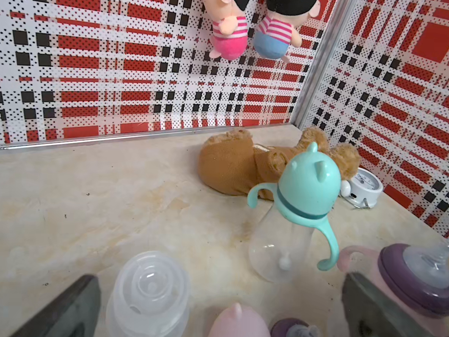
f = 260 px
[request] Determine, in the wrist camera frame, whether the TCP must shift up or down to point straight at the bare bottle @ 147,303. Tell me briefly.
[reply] Nudge it down.
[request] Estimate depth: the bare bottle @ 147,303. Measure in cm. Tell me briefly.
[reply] The camera is 16.7 cm from the bare bottle @ 147,303.
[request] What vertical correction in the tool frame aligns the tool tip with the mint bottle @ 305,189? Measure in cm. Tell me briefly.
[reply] It's 8.6 cm down.
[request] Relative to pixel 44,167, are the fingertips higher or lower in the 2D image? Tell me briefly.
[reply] The fingertips are lower in the 2D image.
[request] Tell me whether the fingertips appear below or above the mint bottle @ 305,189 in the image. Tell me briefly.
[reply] The fingertips appear below the mint bottle @ 305,189 in the image.
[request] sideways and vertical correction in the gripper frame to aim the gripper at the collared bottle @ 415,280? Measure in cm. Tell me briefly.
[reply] Move 18.0 cm right and 12.4 cm down.
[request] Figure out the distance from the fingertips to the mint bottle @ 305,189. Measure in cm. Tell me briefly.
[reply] Estimated at 21.5 cm.
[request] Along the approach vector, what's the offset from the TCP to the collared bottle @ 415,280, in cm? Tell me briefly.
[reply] 9.4 cm forward.
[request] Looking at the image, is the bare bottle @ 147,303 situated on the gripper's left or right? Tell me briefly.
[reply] Pretty sure it's left.
